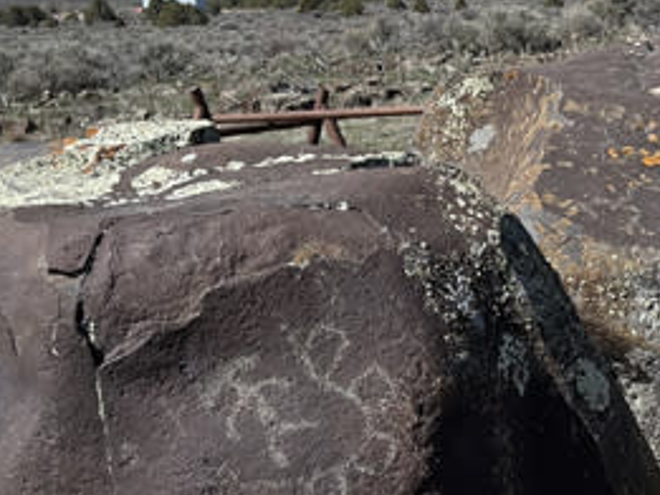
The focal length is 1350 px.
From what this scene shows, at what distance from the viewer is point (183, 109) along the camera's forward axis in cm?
2062

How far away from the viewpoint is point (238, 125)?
8758 mm

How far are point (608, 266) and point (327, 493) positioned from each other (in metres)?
1.96

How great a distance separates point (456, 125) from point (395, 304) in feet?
9.37

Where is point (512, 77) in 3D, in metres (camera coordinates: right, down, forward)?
(0.77, -0.72, 5.65)

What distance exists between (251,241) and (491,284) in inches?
22.0

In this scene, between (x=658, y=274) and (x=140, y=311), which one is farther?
(x=658, y=274)

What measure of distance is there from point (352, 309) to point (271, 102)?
15778 millimetres

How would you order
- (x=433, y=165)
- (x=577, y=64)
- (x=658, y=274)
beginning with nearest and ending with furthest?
(x=433, y=165) < (x=658, y=274) < (x=577, y=64)

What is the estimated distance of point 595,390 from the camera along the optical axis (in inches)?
128

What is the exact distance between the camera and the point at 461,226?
3179 millimetres

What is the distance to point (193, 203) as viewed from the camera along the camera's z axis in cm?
338

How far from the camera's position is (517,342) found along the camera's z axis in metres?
3.11

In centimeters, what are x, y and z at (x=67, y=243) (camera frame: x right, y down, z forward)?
(-59, -1, 316)

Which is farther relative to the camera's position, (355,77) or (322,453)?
(355,77)

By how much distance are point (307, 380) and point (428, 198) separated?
55 cm

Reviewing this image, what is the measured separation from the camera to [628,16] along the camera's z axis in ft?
86.5

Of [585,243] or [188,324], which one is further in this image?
[585,243]

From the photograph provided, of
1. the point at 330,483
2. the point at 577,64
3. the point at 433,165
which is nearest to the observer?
the point at 330,483

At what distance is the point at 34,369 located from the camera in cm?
307

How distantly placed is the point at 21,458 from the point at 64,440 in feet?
0.32

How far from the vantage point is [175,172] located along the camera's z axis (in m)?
3.83

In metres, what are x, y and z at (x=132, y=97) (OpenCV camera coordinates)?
(-3.19, -2.48, 22.89)
